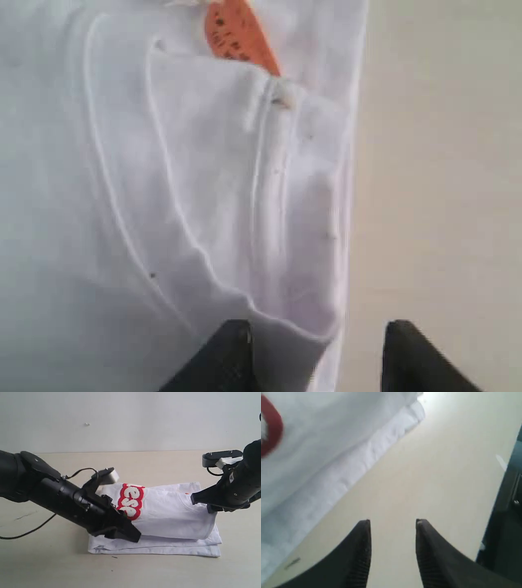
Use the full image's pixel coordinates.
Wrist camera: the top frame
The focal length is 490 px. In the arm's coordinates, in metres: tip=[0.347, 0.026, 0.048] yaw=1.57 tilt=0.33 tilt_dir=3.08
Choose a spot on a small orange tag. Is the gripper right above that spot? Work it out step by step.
Small orange tag: at (236, 30)
Going straight down, the gripper lands at: (309, 300)
Gap right in the picture ≈ -0.026 m
Gap up in the picture ≈ 0.094 m
Picture right, in the arm's axes = (cos(yaw), sin(yaw)) = (cos(1.57), sin(1.57)) = (0.001, 1.000)
Picture up, in the arm's axes = (-sin(yaw), cos(yaw)) = (-1.000, 0.001)
Move = gap right × picture right + gap up × picture up = -0.026 × (0.001, 1.000) + 0.094 × (-1.000, 0.001) = (-0.094, -0.026) m
New position = tip + move = (0.347, 0.026) + (-0.094, -0.026) = (0.253, 0.000) m
Length of the move = √((-0.094)² + (-0.026)²) = 0.098 m
Lined up (within 0.02 m)? 0.098 ≥ 0.02, so no
